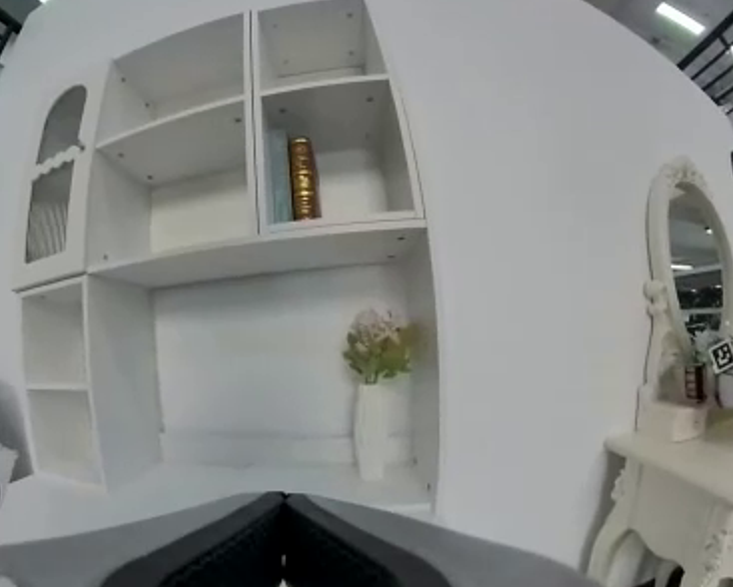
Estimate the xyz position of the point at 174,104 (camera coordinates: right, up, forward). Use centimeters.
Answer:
(-56.5, 63.6, 78.3)

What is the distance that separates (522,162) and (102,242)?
1.099 m

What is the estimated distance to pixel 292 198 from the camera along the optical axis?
60.3cm

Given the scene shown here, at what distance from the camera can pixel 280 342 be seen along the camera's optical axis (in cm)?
72.0

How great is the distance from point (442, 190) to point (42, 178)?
1.042 metres

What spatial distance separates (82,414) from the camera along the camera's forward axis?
59.2 centimetres

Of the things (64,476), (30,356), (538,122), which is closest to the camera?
(64,476)

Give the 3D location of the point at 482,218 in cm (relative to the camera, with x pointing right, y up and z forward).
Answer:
(30.1, 19.6, 79.6)

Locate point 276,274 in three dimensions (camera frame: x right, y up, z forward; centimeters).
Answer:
(-22.4, 5.2, 74.4)

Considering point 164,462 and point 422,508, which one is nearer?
point 422,508

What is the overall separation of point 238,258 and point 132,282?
32.1 cm

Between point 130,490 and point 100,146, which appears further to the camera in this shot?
point 100,146

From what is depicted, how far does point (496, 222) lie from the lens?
2.620 feet

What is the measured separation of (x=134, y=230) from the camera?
2.166ft

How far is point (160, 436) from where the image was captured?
2.092ft

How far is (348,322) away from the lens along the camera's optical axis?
739 mm

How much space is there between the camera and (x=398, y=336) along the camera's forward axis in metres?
0.626

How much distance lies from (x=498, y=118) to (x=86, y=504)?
1415 millimetres

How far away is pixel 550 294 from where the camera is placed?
31.02 inches

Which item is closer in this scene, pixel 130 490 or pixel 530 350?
pixel 130 490

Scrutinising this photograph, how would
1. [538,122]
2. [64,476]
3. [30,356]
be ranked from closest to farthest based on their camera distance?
[64,476], [30,356], [538,122]

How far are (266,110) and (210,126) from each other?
13.9cm

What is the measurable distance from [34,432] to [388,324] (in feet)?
3.033
